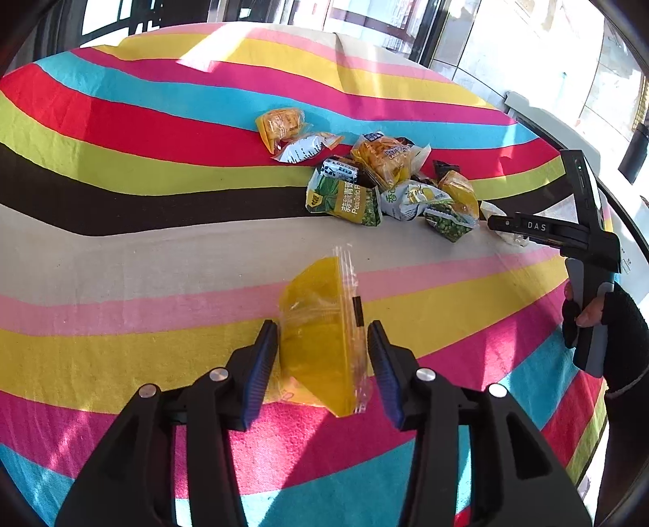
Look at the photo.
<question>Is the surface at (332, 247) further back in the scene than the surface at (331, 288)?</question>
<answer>Yes</answer>
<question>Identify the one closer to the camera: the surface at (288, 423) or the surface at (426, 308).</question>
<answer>The surface at (288, 423)</answer>
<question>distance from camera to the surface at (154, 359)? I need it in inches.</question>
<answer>4.0 in</answer>
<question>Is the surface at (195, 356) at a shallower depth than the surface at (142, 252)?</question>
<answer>Yes</answer>
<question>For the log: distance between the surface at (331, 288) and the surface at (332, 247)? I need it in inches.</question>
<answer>3.0 in</answer>
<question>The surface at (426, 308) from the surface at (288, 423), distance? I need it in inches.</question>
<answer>4.6 in</answer>
